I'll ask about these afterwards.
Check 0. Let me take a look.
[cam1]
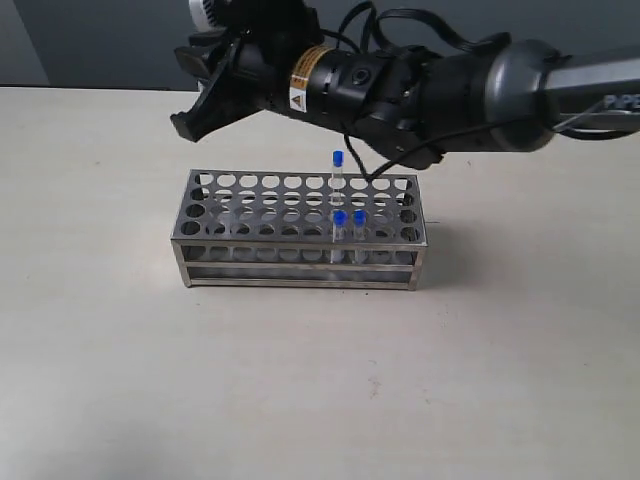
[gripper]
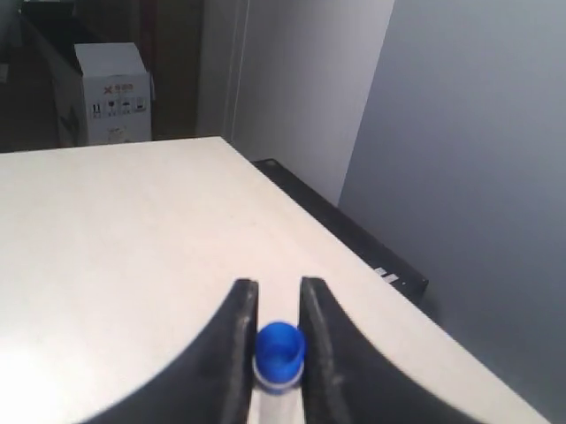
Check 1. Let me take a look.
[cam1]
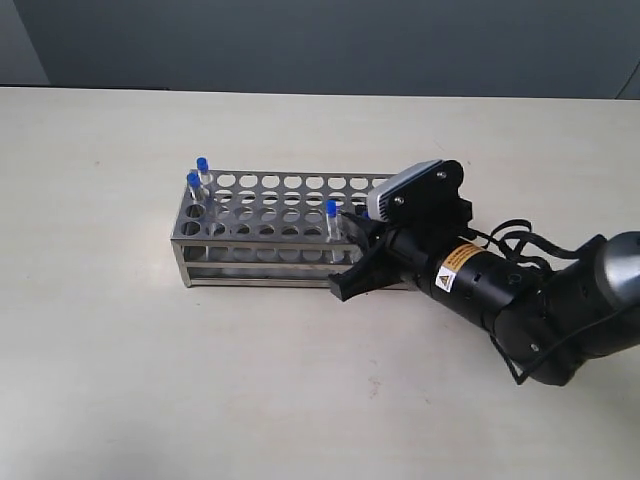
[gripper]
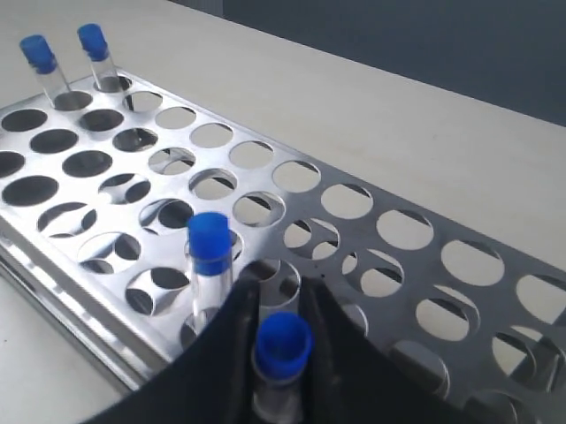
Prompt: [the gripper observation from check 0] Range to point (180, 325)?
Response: Approximately 0.43 m.

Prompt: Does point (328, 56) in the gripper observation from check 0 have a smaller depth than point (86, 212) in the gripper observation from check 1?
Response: Nope.

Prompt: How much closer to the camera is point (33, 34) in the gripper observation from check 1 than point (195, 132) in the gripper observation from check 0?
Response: 1.34 m.

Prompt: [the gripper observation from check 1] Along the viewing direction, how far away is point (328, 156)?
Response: Approximately 0.36 m.

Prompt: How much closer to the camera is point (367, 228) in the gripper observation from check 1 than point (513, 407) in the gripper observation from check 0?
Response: 0.24 m.

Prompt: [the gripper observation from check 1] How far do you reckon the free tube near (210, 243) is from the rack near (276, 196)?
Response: Approximately 0.07 m.

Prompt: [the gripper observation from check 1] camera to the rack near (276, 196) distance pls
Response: Approximately 0.18 m.

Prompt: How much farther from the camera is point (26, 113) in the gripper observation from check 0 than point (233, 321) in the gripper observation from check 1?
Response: 1.58 m.

